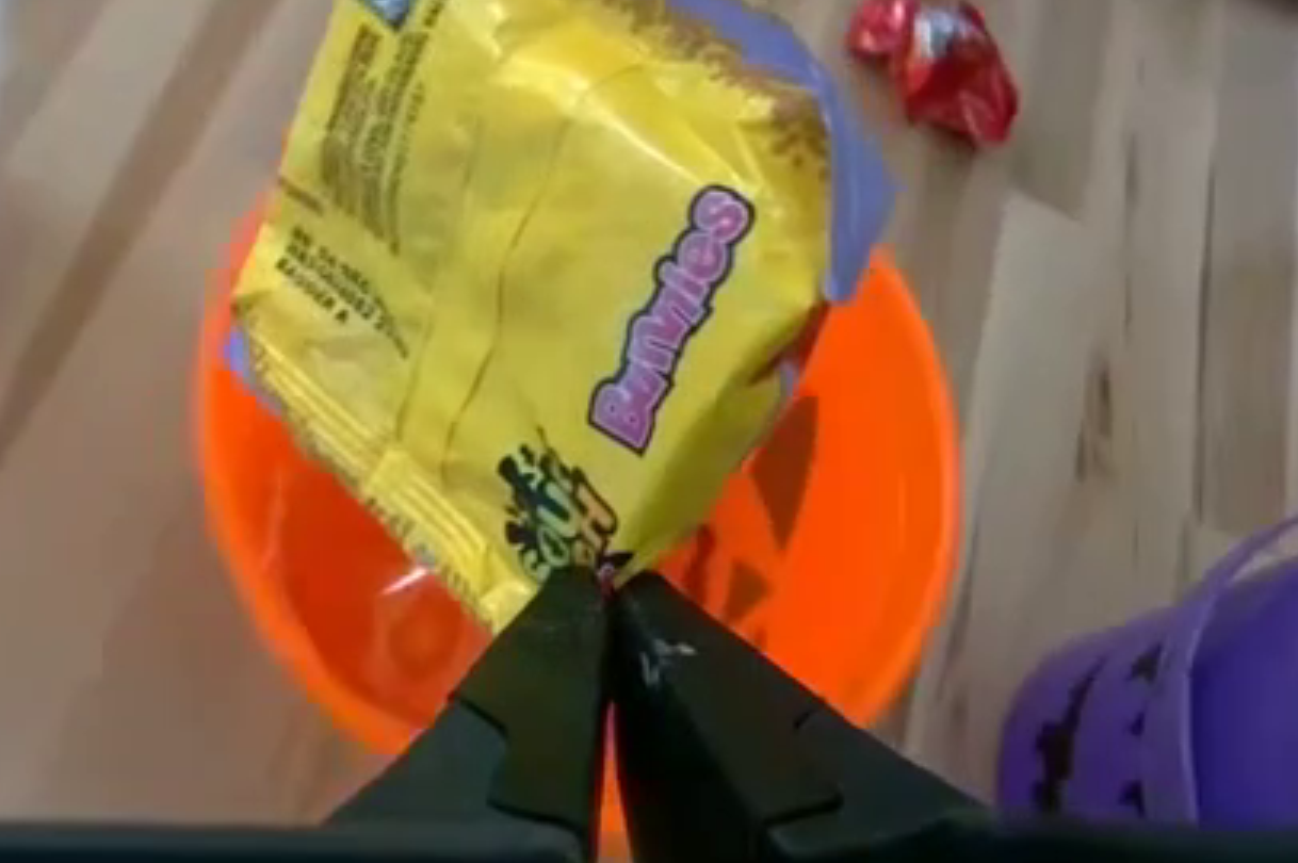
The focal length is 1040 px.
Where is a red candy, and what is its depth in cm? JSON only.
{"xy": [928, 36], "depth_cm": 37.0}
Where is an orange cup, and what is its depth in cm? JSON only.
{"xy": [813, 564], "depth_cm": 21.6}
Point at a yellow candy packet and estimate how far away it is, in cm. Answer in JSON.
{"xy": [580, 206], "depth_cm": 10.2}
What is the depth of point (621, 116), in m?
0.099
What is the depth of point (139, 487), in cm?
27.6
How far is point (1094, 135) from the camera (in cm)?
41.2
